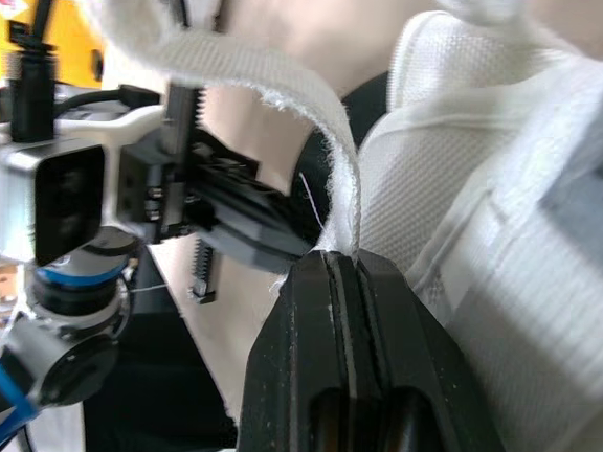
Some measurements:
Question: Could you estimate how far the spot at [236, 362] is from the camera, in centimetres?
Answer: 27.7 cm

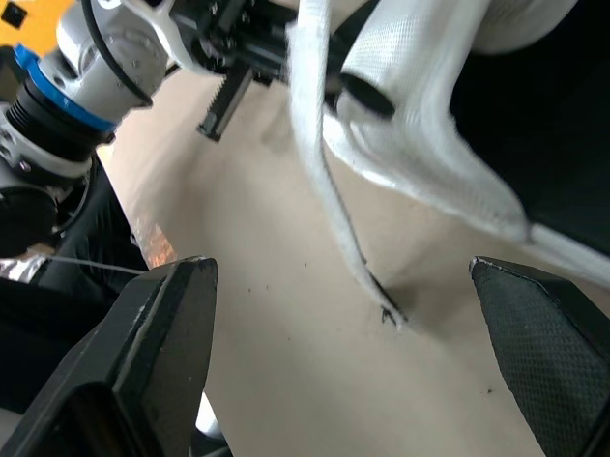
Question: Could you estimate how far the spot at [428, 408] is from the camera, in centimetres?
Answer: 12.0 cm

